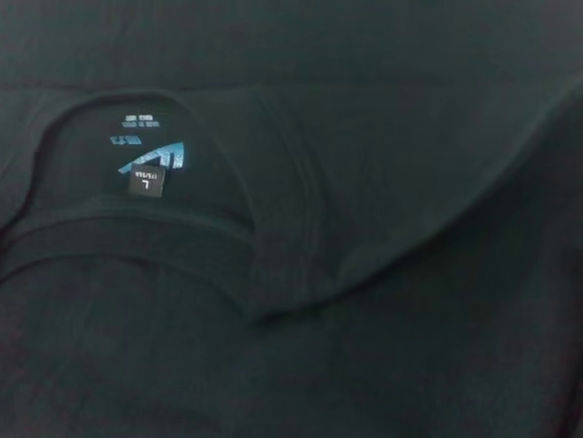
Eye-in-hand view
closest between point (x=31, y=377) and point (x=557, y=12): point (x=557, y=12)
Distance (point (x=216, y=322), point (x=557, y=12)): 0.175 m
point (x=560, y=59) depth from viewpoint: 0.247 m
nearest pick (point (x=546, y=382), point (x=101, y=65)): point (x=546, y=382)
lens-to-point (x=243, y=38) distance: 0.323 m
depth reading for point (x=216, y=322): 0.281 m
true distance point (x=243, y=38) to point (x=560, y=59): 0.143 m
